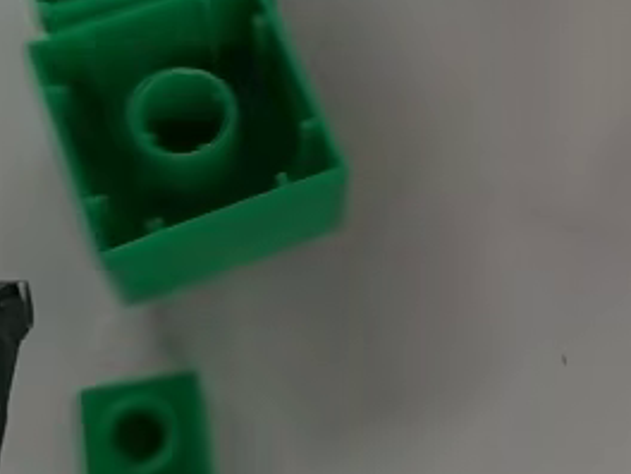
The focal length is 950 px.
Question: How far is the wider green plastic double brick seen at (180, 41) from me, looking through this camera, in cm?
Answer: ~13.2 centimeters

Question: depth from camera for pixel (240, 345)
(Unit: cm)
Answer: ~13.4 centimeters

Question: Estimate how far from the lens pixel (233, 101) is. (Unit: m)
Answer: ~0.128 meters

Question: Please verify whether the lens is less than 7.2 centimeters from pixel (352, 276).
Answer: no

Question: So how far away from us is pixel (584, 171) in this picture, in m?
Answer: ~0.145 meters

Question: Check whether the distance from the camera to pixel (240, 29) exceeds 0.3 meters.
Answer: no

